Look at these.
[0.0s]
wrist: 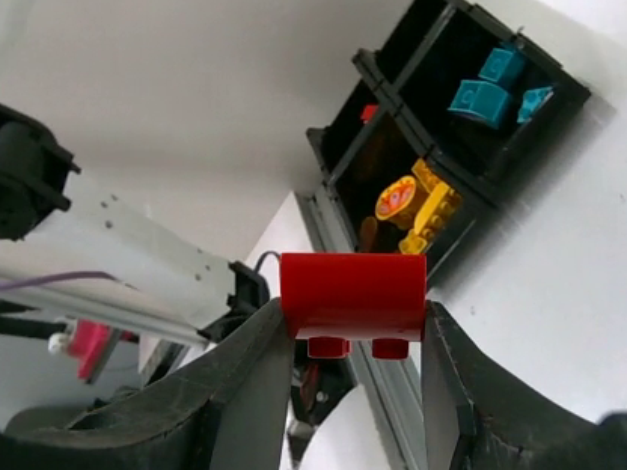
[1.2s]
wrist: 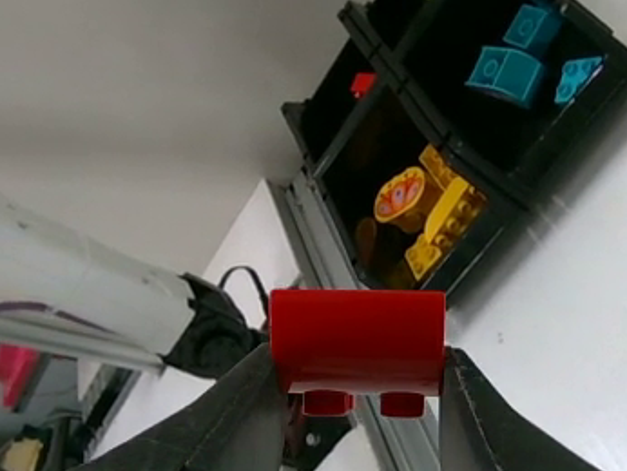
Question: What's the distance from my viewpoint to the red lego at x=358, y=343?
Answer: About 5.0 inches.

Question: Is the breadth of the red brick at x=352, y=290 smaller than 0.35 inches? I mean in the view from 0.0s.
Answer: No.

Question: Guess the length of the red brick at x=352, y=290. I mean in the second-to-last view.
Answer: About 1.2 inches.

